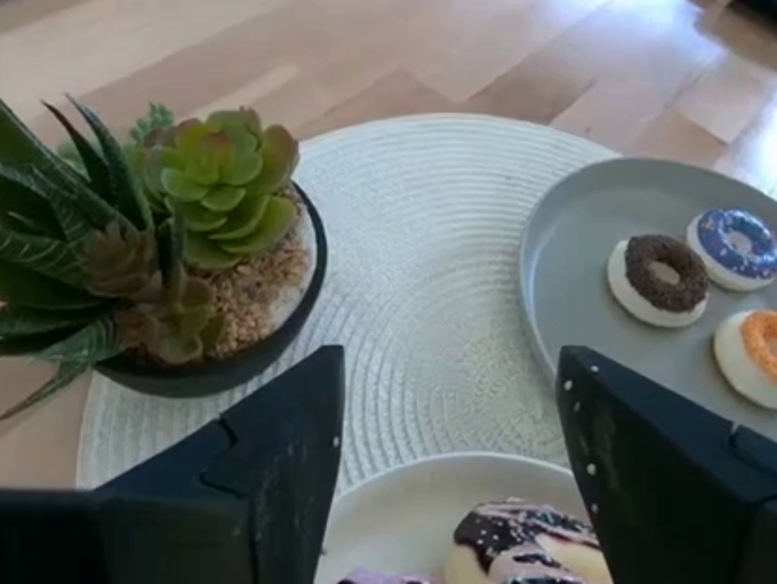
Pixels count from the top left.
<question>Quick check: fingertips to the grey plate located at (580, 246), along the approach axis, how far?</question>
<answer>about 8.4 inches</answer>
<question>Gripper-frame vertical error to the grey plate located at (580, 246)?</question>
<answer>1.7 inches down</answer>
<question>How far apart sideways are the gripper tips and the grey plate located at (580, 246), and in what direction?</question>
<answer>3.8 inches to the right</answer>
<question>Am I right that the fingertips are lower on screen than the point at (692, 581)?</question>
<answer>no</answer>
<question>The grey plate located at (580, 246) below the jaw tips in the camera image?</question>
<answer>no</answer>
